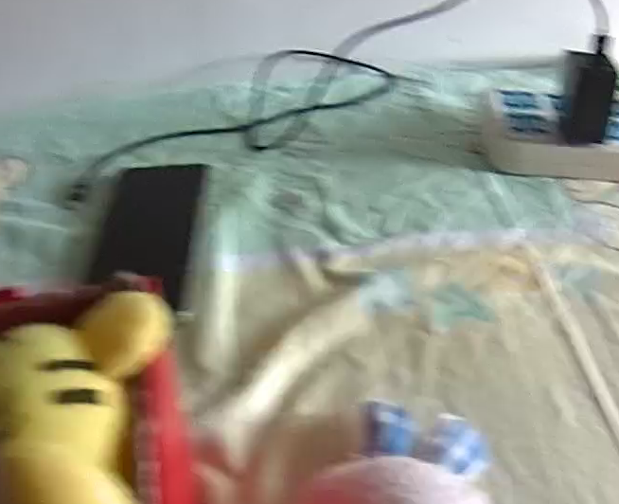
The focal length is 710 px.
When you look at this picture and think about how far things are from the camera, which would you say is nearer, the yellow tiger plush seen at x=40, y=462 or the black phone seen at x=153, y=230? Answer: The yellow tiger plush
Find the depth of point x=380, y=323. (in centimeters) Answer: Roughly 42.2 centimeters
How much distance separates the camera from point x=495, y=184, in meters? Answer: Roughly 0.534 meters
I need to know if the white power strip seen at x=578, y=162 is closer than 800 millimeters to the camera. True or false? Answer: True
